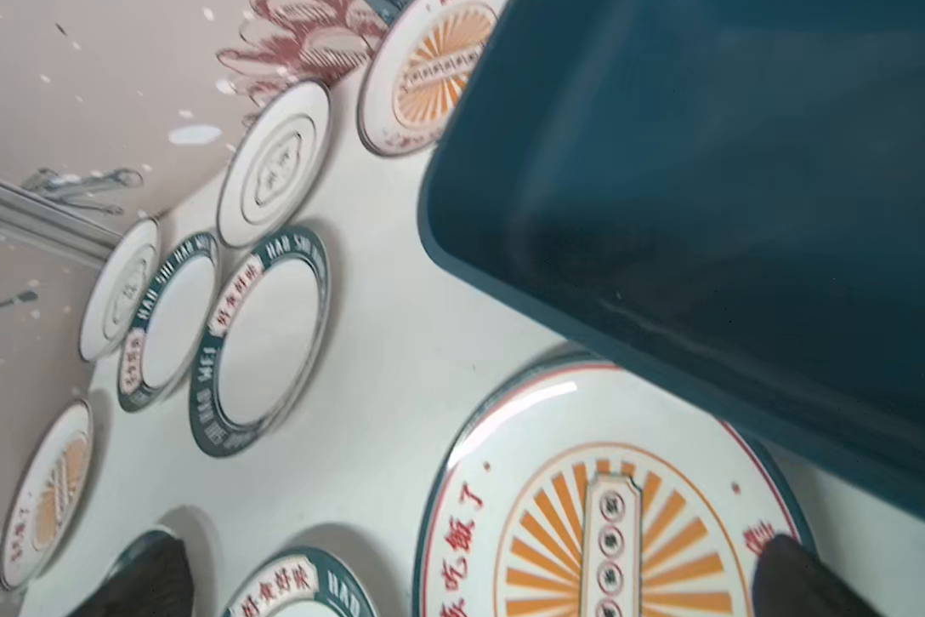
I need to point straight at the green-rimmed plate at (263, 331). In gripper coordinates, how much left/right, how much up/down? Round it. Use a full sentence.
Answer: Move the gripper 17 cm to the left and 20 cm down.
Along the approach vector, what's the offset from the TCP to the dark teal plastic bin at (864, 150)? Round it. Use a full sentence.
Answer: For the fingertips to be even with the dark teal plastic bin at (864, 150), the arm must advance 16 cm.
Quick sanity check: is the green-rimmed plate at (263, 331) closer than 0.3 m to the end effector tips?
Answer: No.
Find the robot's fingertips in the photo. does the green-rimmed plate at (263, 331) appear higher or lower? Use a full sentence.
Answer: The green-rimmed plate at (263, 331) is higher in the photo.
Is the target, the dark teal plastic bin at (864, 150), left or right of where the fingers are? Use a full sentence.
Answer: Compared with the jaws, the dark teal plastic bin at (864, 150) is off to the right.
